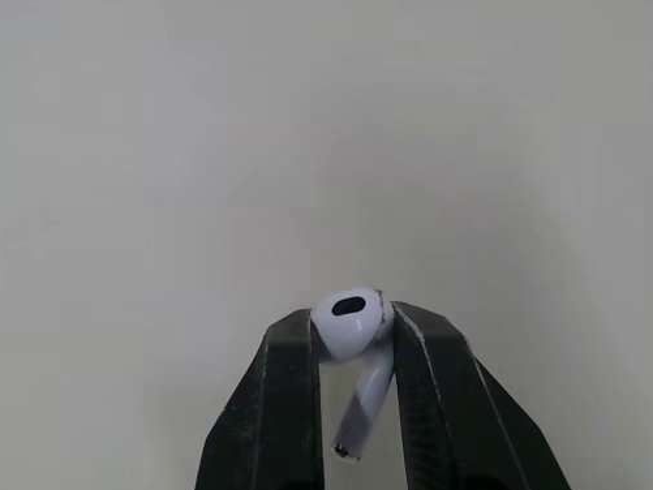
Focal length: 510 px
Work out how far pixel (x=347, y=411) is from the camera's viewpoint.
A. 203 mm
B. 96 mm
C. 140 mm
B. 96 mm
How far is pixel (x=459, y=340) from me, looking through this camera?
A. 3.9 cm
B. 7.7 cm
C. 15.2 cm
B. 7.7 cm
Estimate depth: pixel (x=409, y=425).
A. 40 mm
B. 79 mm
B. 79 mm
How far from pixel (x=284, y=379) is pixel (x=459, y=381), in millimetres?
24 mm
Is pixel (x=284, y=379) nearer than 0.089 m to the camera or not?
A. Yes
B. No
A. Yes
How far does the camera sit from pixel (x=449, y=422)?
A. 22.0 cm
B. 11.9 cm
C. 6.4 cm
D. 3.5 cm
C. 6.4 cm
